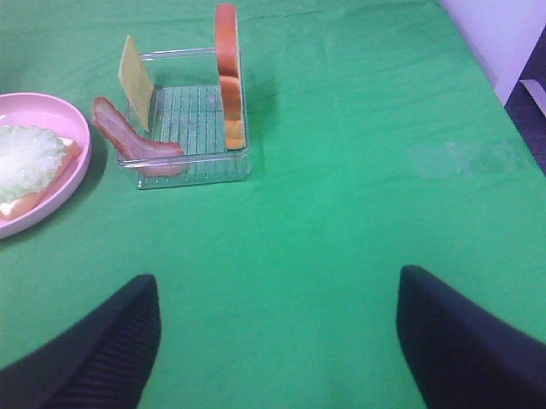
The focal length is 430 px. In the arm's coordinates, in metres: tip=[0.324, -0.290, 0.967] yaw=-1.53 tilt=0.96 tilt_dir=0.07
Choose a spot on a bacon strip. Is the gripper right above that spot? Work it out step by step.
Bacon strip: pixel (108, 121)
Spot straight below the gripper: below the picture
Gap right in the picture ~ -0.161 m
Gap up in the picture ~ 0.248 m
Picture right, in the arm's axes = (cos(yaw), sin(yaw)) = (cos(-1.53), sin(-1.53)) = (0.041, -0.999)
Picture up, in the arm's axes = (-sin(yaw), cos(yaw)) = (0.999, 0.041)
Move = gap right * picture right + gap up * picture up = -0.161 * (0.041, -0.999) + 0.248 * (0.999, 0.041) = (0.241, 0.171) m
Goal = tip + move = (0.324, -0.290) + (0.241, 0.171) = (0.565, -0.119) m
Distance to move = sqrt(0.241**2 + 0.171**2) = 0.296 m
Lined up (within 0.02 m)? 0.296 >= 0.02, so no
